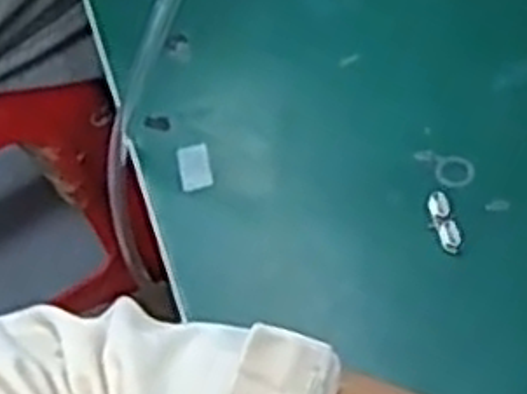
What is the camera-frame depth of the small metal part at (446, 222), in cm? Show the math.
Edges: (432, 191), (455, 255)
Actual size across the line of sight ≈ 2.5 cm
Apparent size = √((455 − 432)² + (255 − 191)²) = 68 px
Focal length ≈ 1100 px
Distance = focal length × actual size ÷ apparent size = 1100 × 2.5 ÷ 68 = 40.4 cm
